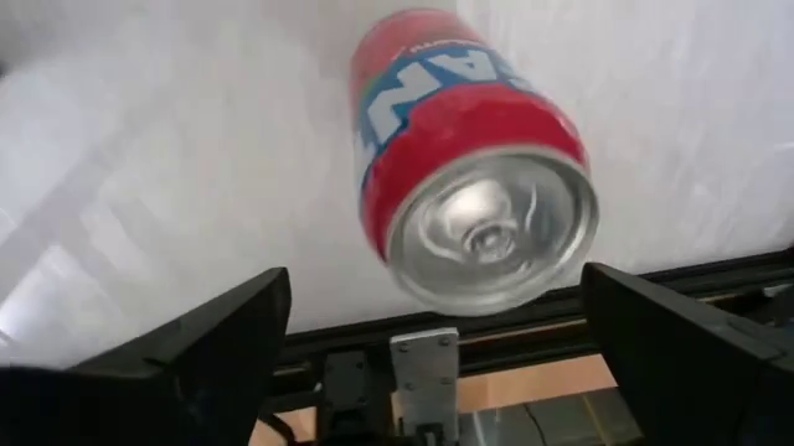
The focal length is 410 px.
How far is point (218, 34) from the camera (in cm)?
17.6
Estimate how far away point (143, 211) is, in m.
0.22
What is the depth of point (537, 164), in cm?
9.1
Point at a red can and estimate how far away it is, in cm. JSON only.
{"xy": [472, 162], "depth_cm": 8.7}
